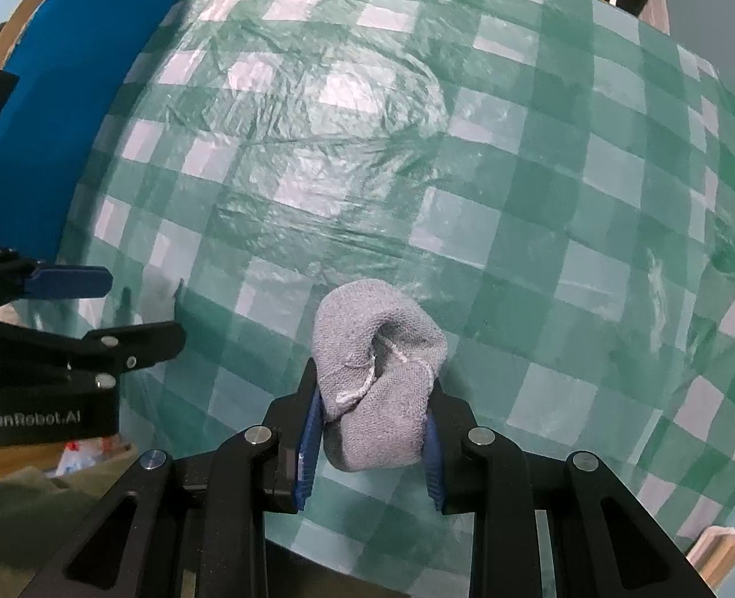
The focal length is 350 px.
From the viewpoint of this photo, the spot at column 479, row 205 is 0.149 meters away.
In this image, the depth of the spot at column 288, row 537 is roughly 0.161 meters.
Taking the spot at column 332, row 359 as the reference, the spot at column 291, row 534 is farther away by 0.062 meters.
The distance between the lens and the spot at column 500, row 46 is 0.146 meters.
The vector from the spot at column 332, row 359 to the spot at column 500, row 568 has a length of 0.071 meters.
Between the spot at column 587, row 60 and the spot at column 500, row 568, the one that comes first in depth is the spot at column 500, row 568.
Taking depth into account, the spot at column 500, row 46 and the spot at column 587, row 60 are 0.054 meters apart.
